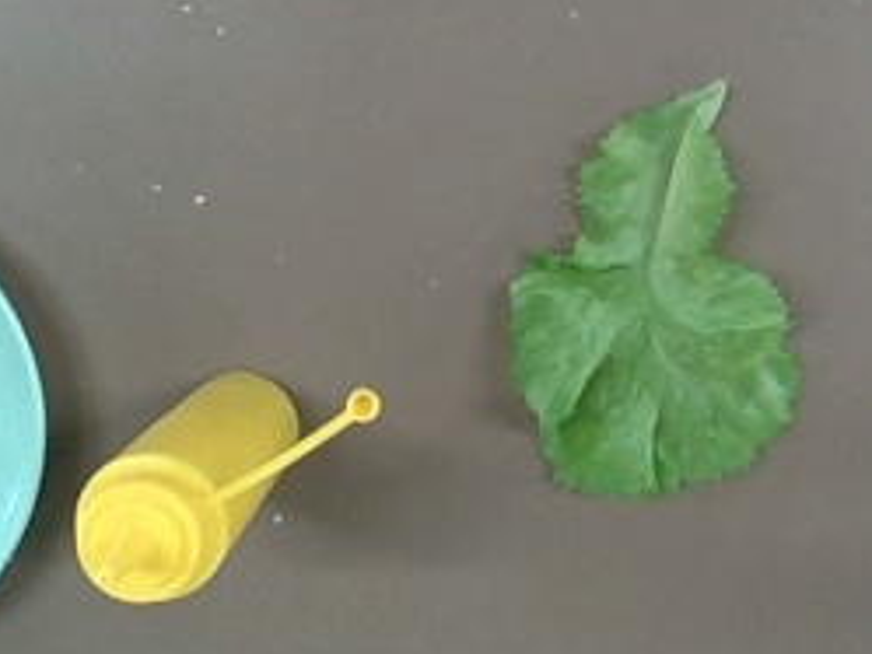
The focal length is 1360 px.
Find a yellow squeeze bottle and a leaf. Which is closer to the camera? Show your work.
Yellow squeeze bottle: pixel (162, 512), depth ≈ 40.1 cm
Leaf: pixel (653, 361), depth ≈ 53.4 cm
Depths: 40.1 < 53.4
Closer to the camera: yellow squeeze bottle
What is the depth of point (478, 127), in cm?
54.2
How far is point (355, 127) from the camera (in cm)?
54.2
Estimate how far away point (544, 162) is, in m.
0.54
